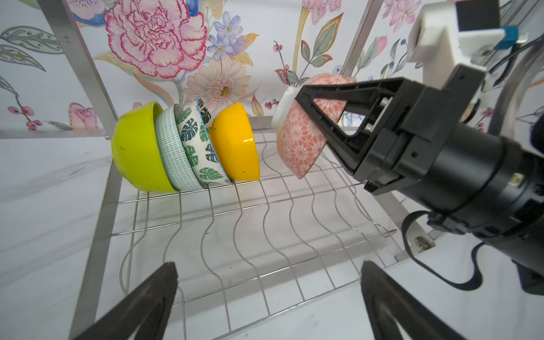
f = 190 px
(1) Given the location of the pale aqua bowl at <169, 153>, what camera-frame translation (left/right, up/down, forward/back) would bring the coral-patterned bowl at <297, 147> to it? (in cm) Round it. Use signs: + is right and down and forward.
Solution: [-14, 0, 3]
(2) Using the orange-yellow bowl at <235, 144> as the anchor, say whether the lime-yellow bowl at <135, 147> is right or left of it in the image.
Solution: left
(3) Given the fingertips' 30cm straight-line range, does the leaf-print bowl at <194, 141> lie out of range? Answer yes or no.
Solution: No
